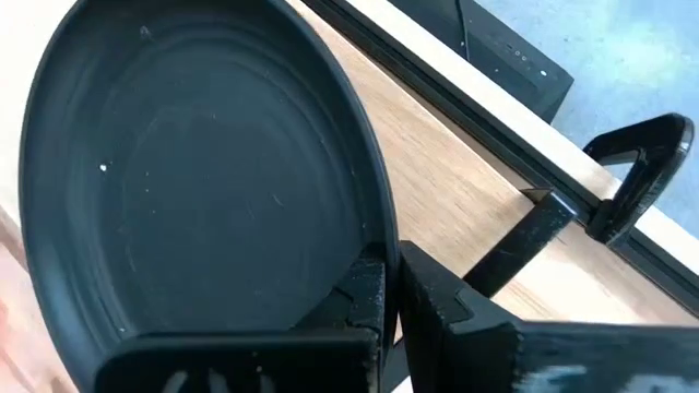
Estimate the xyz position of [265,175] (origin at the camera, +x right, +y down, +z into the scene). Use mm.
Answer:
(-35, -8, 136)

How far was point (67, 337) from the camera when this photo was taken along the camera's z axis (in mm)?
164

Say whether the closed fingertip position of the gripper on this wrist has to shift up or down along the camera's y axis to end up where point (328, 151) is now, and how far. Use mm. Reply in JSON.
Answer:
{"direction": "up", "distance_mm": 35}

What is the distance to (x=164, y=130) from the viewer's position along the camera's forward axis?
153mm

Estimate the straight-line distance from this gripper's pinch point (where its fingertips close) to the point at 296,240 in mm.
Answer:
41

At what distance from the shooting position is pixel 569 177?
268 millimetres

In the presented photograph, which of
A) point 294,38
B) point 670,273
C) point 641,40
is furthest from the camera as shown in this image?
point 641,40

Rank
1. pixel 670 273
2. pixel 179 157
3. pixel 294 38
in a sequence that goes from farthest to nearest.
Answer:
1. pixel 670 273
2. pixel 179 157
3. pixel 294 38

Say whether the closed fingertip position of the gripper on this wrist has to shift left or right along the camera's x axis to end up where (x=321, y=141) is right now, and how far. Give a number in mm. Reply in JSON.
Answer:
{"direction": "left", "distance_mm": 23}

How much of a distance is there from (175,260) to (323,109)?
0.320 feet

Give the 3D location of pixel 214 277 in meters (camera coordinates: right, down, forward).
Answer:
(-0.061, 0.035, 0.151)

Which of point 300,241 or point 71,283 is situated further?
point 71,283

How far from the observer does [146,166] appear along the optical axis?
15.9 cm

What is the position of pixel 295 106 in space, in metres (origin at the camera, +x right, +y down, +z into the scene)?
(-0.022, -0.033, 0.129)

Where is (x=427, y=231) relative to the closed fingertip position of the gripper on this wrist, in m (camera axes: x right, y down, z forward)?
(0.020, -0.003, 0.046)

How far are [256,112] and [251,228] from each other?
45 mm

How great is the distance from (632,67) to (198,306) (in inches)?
47.08

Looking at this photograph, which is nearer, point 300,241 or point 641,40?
point 300,241

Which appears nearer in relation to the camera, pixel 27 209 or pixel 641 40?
pixel 27 209

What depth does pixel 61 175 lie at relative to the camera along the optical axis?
167mm

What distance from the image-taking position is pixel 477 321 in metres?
0.06

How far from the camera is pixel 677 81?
0.92m

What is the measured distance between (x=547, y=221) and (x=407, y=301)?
0.193 feet

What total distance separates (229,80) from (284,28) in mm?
33

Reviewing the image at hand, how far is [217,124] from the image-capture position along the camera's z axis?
142 millimetres

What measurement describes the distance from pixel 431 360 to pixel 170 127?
0.14 metres

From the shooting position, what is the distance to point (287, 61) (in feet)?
0.41
